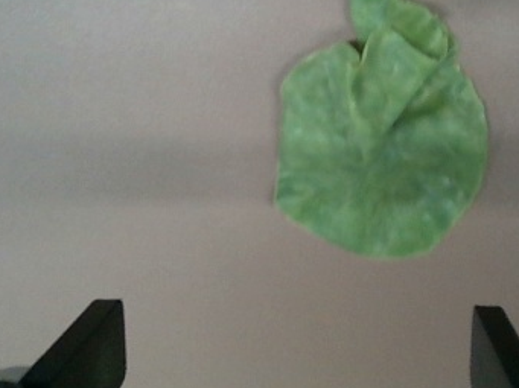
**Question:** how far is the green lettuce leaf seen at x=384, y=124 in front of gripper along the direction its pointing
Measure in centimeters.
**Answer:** 11.3 cm in the pointing direction.

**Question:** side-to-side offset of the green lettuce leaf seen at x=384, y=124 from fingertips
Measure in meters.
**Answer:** From here, 0.032 m right.

